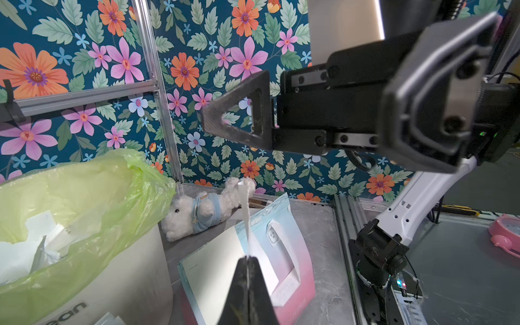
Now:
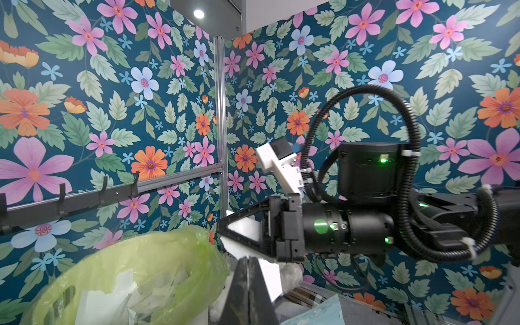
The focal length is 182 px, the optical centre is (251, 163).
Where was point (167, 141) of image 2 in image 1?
[54, 37]
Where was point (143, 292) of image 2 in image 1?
[71, 231]
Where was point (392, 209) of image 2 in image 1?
moved
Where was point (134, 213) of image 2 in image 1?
[32, 147]
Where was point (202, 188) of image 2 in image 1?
[134, 112]
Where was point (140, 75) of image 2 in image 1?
out of view
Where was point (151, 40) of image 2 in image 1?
out of view
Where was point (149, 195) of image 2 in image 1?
[49, 122]
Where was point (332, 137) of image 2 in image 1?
[284, 39]
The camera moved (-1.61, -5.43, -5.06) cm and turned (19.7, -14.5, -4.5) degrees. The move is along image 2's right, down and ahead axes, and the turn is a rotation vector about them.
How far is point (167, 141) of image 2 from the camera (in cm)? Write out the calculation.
Same point in image 1: (54, 37)
Lens distortion: small, but non-square pixels can throw off triangulation
Depth by eye ≈ 64.4 cm
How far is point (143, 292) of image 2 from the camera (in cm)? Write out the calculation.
Same point in image 1: (71, 231)
Lens distortion: small, but non-square pixels can throw off triangulation
Depth by eye ≈ 43.0 cm
